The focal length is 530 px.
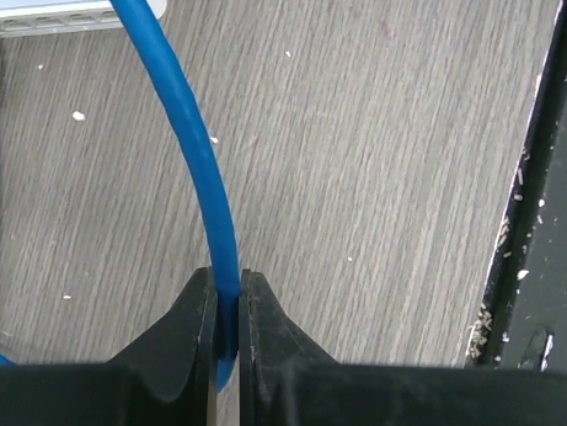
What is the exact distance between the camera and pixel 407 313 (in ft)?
0.755

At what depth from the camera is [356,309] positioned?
0.754 feet

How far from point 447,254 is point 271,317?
0.146 metres

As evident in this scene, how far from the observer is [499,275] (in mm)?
233

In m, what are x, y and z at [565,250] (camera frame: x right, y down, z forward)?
(0.117, 0.016, 0.232)

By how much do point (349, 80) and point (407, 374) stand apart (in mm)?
211

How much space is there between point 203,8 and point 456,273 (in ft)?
0.523

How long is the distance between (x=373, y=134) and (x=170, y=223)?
0.096 meters

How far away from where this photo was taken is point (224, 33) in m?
0.234

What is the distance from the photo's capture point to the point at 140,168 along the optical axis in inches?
9.06

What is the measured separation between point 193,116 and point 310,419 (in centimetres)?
7.7

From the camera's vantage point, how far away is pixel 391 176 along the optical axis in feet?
0.763

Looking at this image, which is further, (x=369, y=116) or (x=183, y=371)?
(x=369, y=116)

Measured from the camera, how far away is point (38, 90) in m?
0.231

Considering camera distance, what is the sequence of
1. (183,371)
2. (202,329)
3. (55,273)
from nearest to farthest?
(183,371), (202,329), (55,273)

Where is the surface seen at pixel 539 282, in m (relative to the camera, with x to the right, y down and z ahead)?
(0.106, 0.029, 0.231)

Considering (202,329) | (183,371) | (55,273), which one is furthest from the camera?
(55,273)

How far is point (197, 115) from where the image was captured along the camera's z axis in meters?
0.104

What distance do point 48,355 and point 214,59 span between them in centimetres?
15.0

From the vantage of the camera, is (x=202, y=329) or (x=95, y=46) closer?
(x=202, y=329)

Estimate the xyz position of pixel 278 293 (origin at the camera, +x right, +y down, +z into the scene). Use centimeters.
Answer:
(-0.3, 3.5, 22.9)

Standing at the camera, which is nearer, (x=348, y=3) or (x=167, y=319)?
(x=167, y=319)

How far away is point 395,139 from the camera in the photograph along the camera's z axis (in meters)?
0.233
